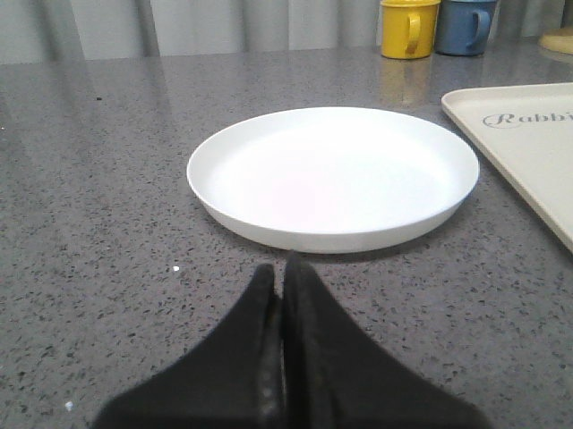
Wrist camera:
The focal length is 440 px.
Quick one: depth of the spot at pixel (x=9, y=378)?
=> 17.3 cm.
Let me know the depth of the white plate at (x=333, y=175).
=> 30.6 cm.
The spot at pixel (x=46, y=301) is how far from the camera?
=> 21.1 cm.
From the camera, how far is the spot at pixel (x=349, y=386)?
=> 6.4 cm.
